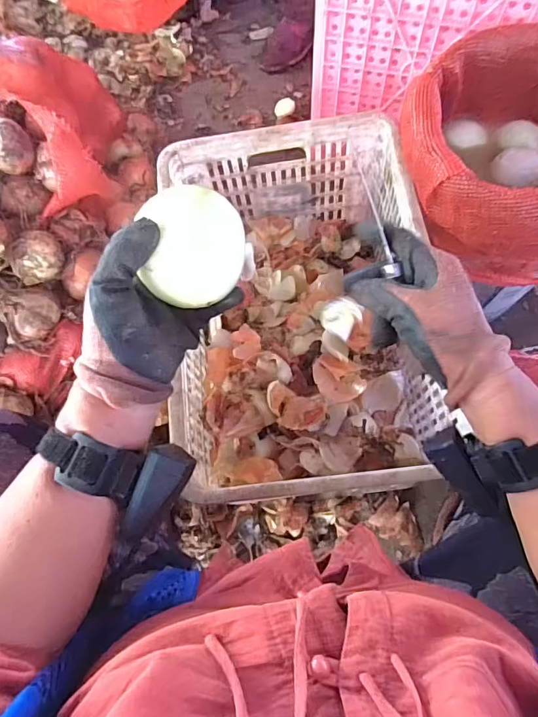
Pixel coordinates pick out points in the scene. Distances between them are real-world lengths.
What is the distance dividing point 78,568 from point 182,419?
0.239 meters

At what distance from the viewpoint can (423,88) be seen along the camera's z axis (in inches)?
22.44

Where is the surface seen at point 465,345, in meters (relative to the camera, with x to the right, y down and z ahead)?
(0.134, -0.009, 0.310)

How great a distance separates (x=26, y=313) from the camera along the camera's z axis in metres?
0.706

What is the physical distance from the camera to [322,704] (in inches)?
9.09

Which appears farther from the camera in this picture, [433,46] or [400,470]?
[433,46]

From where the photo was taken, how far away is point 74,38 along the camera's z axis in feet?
3.668

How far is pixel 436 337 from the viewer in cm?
31.7

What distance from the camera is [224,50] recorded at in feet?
3.676

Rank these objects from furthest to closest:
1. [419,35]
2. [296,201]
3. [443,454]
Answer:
[296,201]
[419,35]
[443,454]

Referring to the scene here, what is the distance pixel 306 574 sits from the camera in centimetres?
33.4

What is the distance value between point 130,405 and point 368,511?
1.812ft

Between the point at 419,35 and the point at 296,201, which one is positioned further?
the point at 296,201

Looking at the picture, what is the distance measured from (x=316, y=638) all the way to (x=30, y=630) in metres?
0.189

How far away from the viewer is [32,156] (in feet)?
2.341

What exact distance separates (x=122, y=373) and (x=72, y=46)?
1157mm

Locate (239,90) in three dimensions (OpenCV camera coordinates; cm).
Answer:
(-6.9, -63.4, 107.5)

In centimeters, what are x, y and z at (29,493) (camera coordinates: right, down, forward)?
(-16.6, 9.4, 31.5)

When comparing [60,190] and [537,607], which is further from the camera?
[60,190]

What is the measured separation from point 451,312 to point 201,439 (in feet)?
1.399

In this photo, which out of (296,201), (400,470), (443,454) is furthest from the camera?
(296,201)

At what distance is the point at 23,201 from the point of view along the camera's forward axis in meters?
0.737

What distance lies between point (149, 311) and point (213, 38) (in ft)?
3.560
